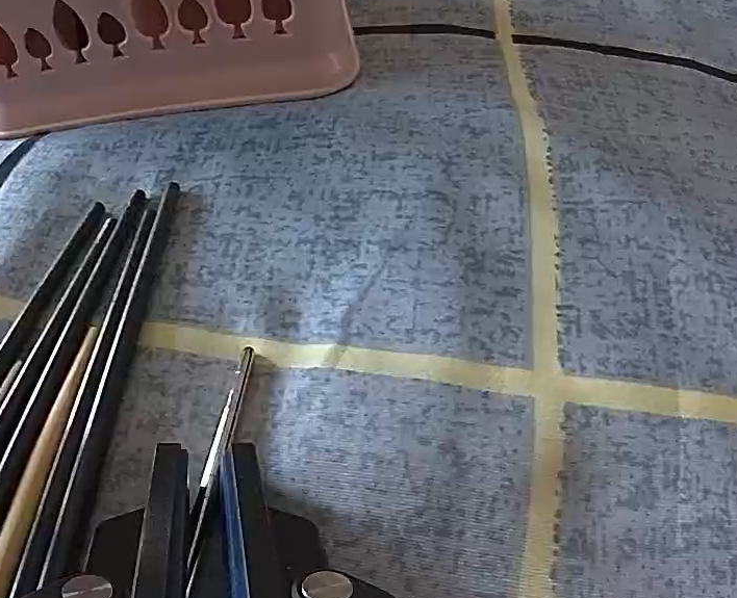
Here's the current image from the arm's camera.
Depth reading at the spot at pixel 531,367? 5.5in
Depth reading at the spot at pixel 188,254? 6.4in
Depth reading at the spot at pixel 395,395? 5.3in
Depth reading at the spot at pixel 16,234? 6.6in
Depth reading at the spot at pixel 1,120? 8.0in
